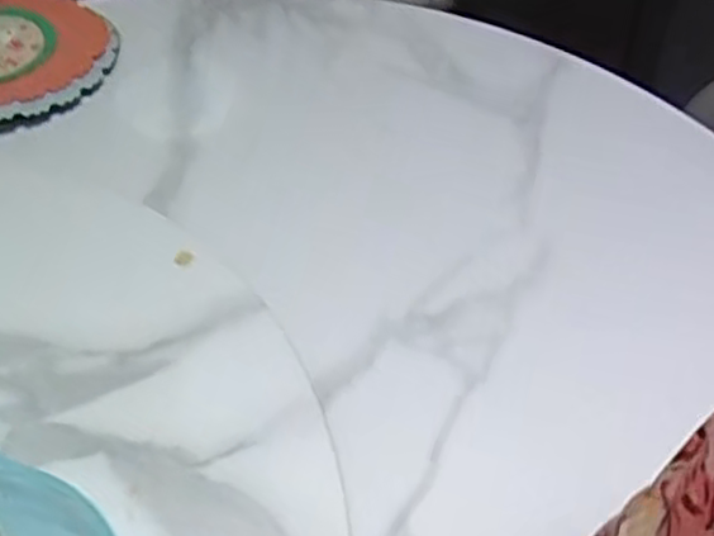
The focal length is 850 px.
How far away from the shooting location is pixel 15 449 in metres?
0.53

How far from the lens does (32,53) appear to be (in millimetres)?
809

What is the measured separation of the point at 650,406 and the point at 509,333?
105 mm

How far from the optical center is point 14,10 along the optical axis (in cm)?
84.4

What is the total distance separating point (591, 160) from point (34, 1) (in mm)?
572

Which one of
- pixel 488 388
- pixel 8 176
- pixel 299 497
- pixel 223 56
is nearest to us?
pixel 299 497

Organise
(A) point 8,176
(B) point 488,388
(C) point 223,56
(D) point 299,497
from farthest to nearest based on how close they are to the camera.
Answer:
1. (C) point 223,56
2. (A) point 8,176
3. (B) point 488,388
4. (D) point 299,497

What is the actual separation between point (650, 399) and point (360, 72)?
1.283 feet

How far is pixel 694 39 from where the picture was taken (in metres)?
1.26

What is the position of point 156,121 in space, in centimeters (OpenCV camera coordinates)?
(-17.9, -13.1, 75.9)

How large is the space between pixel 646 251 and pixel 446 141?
0.20 m

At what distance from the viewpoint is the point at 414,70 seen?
771 mm

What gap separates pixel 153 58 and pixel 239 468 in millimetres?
458

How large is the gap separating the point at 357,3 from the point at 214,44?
0.15 m

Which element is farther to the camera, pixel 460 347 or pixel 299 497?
pixel 460 347

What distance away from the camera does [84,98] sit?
2.558 ft

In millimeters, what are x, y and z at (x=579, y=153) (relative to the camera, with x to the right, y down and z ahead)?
(191, -98, 722)

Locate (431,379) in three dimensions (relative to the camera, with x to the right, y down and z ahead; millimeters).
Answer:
(50, 74, 571)

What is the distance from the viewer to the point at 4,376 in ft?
1.83

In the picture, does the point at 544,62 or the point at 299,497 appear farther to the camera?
the point at 544,62

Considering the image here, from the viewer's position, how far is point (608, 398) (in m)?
0.58

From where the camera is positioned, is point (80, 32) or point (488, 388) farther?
point (80, 32)

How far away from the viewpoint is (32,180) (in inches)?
28.59
